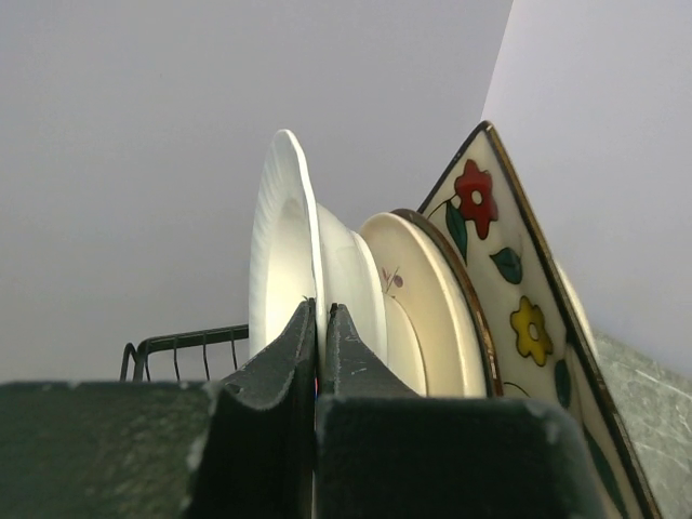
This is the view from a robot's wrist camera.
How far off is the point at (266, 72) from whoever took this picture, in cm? 37.4
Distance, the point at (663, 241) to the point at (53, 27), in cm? 74.2
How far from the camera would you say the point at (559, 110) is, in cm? 62.5
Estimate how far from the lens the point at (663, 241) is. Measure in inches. 24.0
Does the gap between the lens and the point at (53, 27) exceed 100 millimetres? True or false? true
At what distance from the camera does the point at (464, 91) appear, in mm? 632
